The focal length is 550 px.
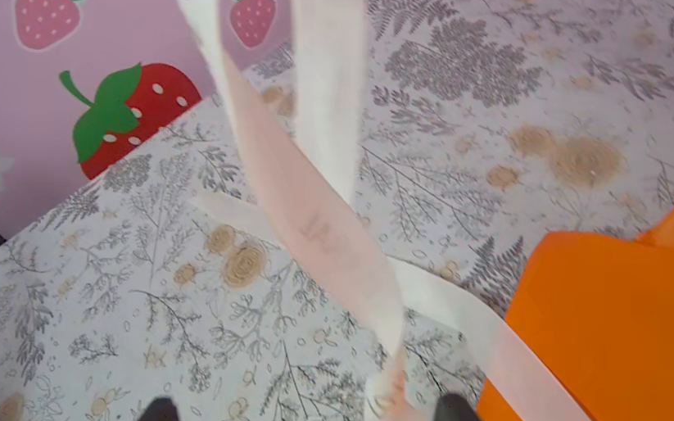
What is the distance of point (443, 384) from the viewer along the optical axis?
0.345m

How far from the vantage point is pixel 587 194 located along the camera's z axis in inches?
15.11

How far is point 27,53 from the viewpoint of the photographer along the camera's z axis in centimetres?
56.4

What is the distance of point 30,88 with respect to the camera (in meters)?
0.585

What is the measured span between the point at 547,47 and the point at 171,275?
0.374 meters

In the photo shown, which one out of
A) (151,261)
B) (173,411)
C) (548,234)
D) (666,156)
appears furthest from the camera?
(151,261)

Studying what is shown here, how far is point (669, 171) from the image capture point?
0.373 metres

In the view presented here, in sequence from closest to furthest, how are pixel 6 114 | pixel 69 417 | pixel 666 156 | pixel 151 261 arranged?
pixel 666 156
pixel 69 417
pixel 151 261
pixel 6 114

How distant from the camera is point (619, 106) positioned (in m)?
0.416

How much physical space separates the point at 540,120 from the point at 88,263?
41.7 centimetres

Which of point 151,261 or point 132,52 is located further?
point 132,52

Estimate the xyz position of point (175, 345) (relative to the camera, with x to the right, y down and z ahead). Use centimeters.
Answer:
(-12.2, 9.1, 42.8)

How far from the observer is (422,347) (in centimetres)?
36.1

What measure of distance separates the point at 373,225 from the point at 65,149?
419mm

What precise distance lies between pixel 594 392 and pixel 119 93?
565 mm

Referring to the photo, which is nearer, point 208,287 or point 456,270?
point 456,270

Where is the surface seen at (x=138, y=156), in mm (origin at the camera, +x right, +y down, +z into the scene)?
(-222, -59, 603)

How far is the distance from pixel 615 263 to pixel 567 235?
0.031 metres

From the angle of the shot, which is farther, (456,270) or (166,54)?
(166,54)

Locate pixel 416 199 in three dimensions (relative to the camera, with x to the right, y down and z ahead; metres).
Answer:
(0.060, -0.011, 0.432)

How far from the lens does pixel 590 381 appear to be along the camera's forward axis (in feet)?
0.931

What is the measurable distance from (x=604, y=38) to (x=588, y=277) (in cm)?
24.3

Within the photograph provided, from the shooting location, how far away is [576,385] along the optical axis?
0.285m
